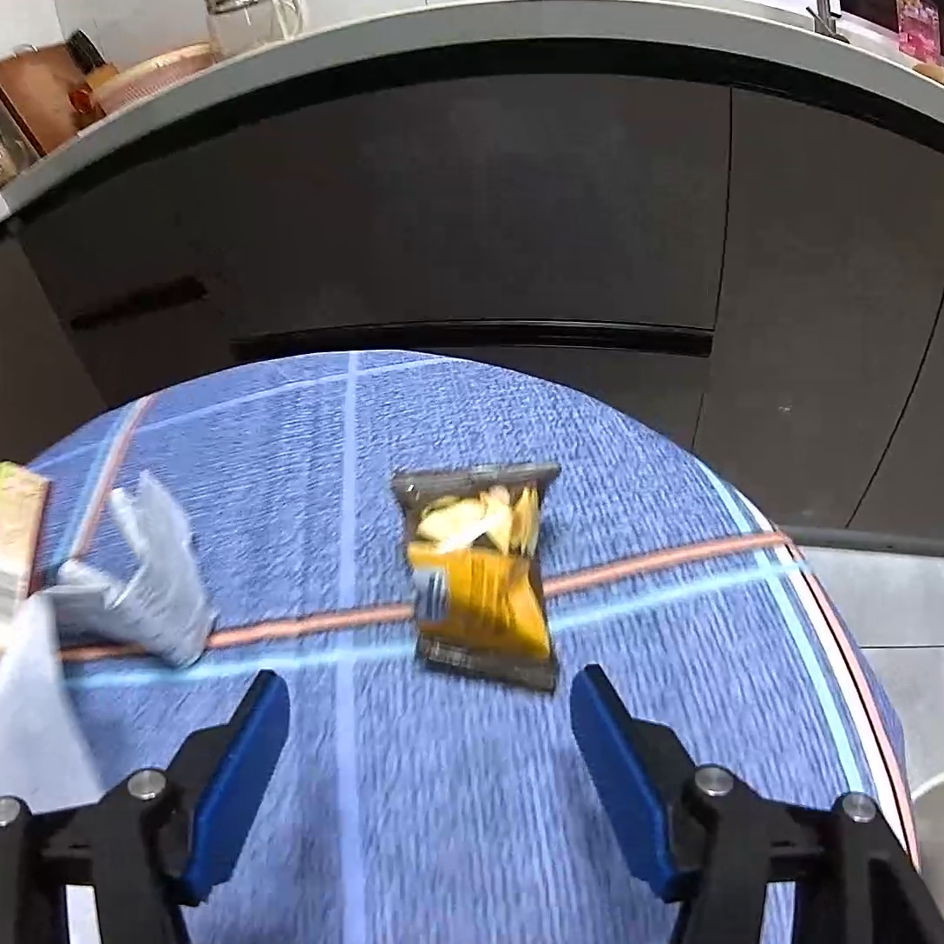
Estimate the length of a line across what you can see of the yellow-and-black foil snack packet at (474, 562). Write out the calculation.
Real span ≈ 6.4 cm
Edges: (474, 675), (475, 467)
Span in the image = √((475 − 474)² + (675 − 467)²) = 208 px
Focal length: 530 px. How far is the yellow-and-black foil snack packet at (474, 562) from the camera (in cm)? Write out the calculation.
Distance from the camera = focal length × real span / span in the image = 530 × 6.4 / 208 = 16.3 cm
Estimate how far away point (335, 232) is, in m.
0.560
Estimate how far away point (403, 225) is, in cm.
54.1
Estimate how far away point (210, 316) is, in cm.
69.0
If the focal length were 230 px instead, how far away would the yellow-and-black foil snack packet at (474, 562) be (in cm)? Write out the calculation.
Distance from the camera = focal length × real span / span in the image = 230 × 6.4 / 208 = 7.1 cm
